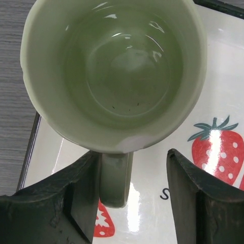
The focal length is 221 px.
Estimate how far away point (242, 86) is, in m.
0.18
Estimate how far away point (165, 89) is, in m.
0.14
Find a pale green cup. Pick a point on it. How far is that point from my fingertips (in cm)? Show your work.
Where the fingertips would meet: pixel (134, 151), depth ≈ 14.9 cm
Pale green cup: pixel (114, 71), depth ≈ 13.6 cm
Forward = object depth − fingertip depth = 13.6 − 14.9 = -1.3 cm
Right of the fingertips ≈ -1.2 cm
Down from the fingertips ≈ -5.1 cm
Total distance = √(forward² + right² + down²) = √((-1.3)² + (-1.2)² + (-5.1)²) = 5.4 cm
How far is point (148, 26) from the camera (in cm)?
12.4
